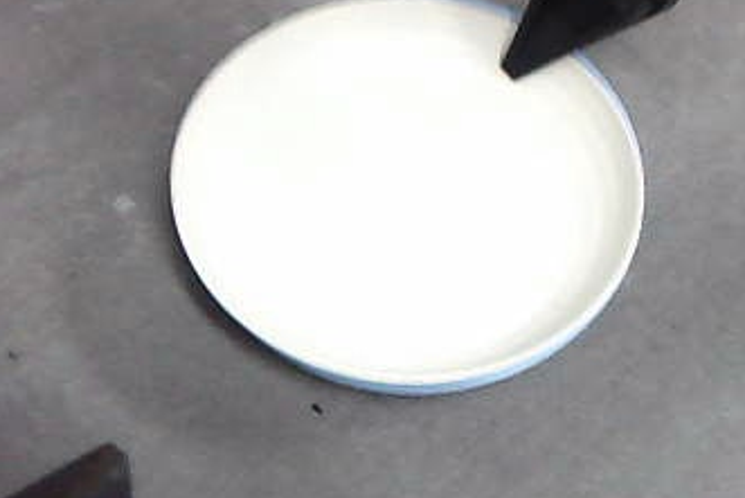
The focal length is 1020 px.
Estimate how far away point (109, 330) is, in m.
0.43
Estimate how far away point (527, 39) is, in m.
0.52
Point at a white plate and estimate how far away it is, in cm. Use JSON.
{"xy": [413, 219], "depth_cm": 48.1}
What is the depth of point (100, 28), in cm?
53.0
